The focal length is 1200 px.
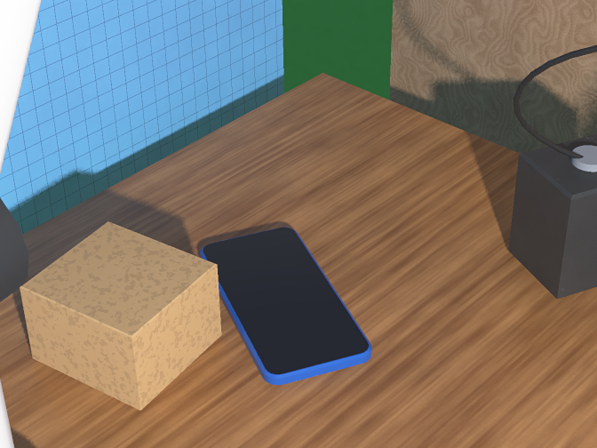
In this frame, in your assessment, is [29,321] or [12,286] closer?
[12,286]

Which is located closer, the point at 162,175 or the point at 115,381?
the point at 115,381

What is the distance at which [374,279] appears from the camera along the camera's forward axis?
788 millimetres

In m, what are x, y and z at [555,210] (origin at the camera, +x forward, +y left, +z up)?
(0.741, -0.159, 0.008)

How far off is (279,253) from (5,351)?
0.621 ft

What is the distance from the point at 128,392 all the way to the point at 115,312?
1.91 inches

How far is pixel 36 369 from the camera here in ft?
2.360

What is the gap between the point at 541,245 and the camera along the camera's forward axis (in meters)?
0.768

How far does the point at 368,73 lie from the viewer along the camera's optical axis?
115.36 inches

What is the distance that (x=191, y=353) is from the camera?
0.717 m

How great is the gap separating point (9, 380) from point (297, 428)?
6.95 inches

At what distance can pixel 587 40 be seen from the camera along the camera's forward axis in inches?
37.83

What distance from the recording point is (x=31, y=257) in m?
0.813

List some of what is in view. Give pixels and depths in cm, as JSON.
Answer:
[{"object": "phone", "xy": [285, 307], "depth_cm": 75.2}, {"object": "box", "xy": [123, 313], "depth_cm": 67.3}]

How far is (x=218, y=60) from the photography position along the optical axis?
100.7 cm

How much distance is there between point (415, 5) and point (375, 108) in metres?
0.145

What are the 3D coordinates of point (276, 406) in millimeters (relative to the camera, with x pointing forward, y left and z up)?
(691, 13, -105)
